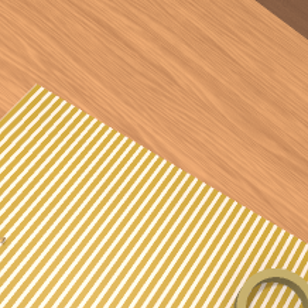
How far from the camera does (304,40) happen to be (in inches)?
27.80

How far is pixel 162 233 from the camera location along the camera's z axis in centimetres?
54.5

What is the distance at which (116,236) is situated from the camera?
1.788 ft

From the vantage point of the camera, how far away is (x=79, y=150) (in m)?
0.607
